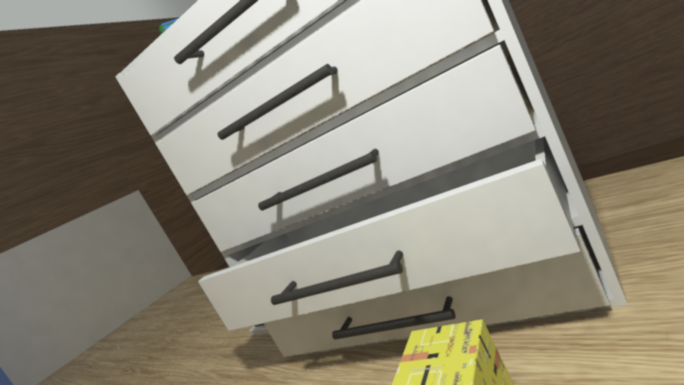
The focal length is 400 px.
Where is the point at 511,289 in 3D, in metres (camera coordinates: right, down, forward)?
(0.179, 0.102, 0.427)

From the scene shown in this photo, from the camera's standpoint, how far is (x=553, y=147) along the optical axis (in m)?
0.371

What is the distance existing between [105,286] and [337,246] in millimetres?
1370

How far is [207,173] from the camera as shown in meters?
0.539

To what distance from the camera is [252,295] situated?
0.507 m

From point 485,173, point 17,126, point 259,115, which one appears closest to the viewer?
point 259,115

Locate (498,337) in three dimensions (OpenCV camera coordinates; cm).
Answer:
(17.2, 15.9, 44.3)

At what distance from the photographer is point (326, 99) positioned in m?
0.431

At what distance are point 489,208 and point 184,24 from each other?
392mm

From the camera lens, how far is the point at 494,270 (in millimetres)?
364

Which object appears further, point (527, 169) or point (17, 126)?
point (17, 126)

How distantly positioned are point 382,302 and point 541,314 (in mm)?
177

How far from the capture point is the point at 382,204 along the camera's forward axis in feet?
1.966

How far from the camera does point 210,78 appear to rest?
480 mm

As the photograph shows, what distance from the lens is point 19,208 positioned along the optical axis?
2.180 meters

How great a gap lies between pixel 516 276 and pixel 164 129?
1.579 ft

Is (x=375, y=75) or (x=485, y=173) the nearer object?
(x=375, y=75)

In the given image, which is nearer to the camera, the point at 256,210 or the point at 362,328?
the point at 362,328

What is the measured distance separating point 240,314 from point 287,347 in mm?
116

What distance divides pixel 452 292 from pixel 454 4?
0.297 m

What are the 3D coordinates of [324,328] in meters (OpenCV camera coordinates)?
(-0.024, 0.189, 0.560)

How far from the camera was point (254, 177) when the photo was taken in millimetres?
510

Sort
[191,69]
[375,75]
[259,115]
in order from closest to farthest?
[375,75], [259,115], [191,69]
